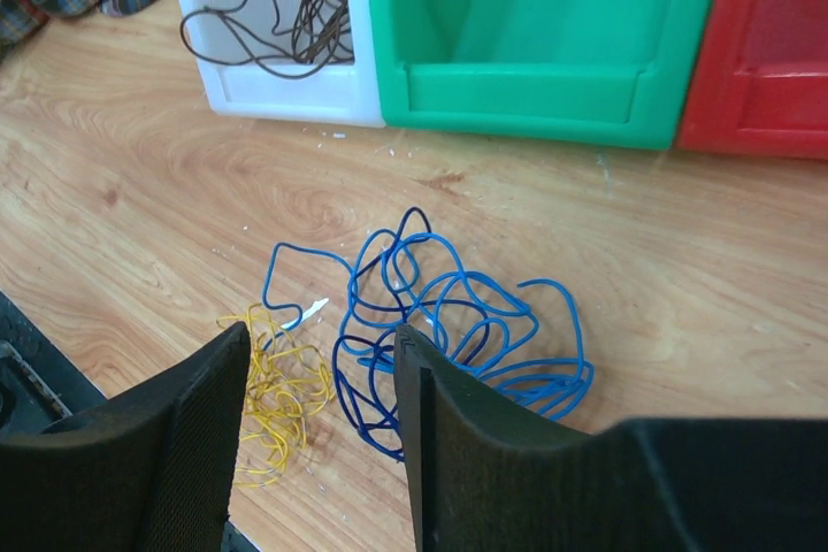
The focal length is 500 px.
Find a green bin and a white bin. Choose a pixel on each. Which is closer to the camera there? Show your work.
Green bin: at (559, 69), depth ≈ 18.6 cm
White bin: at (331, 97), depth ≈ 24.7 cm
Depths: 18.6 < 24.7
Closer: green bin
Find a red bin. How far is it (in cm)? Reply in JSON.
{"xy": [761, 89], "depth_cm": 15.4}
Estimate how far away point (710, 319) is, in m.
0.181
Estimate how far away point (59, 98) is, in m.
0.461
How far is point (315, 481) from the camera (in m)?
0.236
